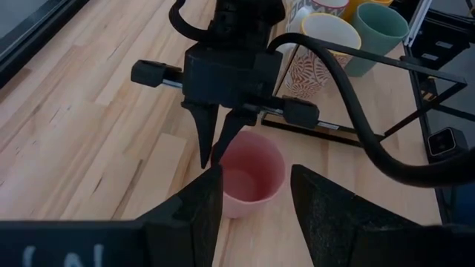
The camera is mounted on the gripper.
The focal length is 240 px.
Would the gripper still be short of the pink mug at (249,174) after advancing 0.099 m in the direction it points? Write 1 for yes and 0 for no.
1
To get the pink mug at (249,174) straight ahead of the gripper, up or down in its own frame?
down
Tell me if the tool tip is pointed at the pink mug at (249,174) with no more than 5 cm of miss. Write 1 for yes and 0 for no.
0
